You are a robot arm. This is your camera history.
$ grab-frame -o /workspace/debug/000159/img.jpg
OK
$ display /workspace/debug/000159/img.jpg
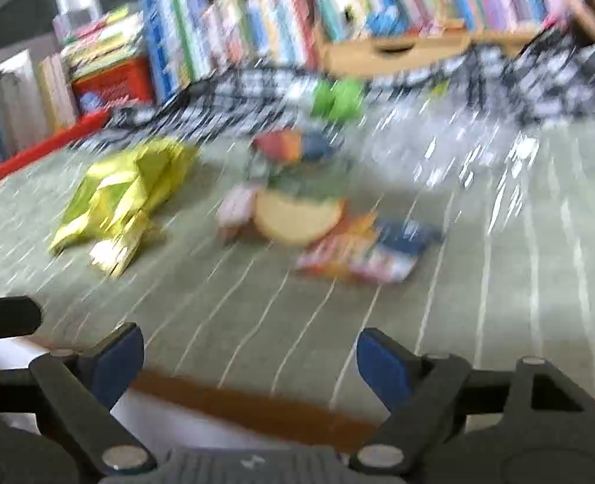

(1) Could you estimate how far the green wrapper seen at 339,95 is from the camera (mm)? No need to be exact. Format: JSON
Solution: {"value_mm": 384}
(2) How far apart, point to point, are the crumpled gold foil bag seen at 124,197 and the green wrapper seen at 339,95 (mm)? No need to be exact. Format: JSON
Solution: {"value_mm": 215}
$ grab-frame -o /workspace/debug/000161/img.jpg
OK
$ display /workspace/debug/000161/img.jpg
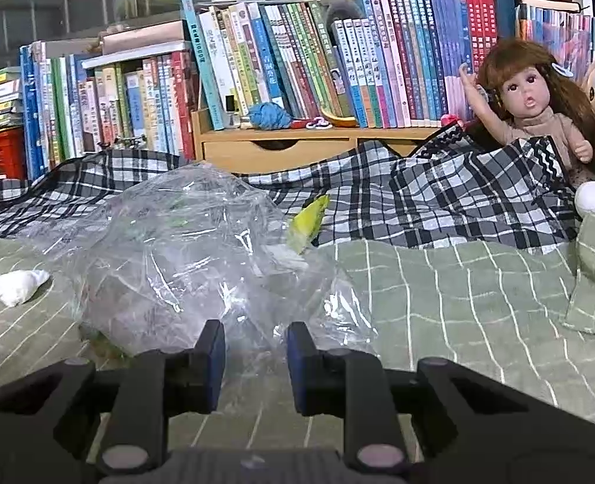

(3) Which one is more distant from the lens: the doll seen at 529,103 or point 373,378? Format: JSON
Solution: {"value": "doll seen at 529,103"}
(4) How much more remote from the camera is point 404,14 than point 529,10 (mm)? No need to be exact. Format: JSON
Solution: {"value_mm": 93}
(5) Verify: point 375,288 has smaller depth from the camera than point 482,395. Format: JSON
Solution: {"value": false}
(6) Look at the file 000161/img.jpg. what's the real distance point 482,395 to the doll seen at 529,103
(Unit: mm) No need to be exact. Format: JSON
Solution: {"value_mm": 509}
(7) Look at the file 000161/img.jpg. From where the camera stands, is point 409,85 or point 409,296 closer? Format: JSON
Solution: {"value": "point 409,296"}
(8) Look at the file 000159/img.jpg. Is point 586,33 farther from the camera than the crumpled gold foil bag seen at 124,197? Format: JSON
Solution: {"value": true}
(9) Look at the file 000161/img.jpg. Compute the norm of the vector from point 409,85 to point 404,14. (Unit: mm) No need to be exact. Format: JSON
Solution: {"value_mm": 114}
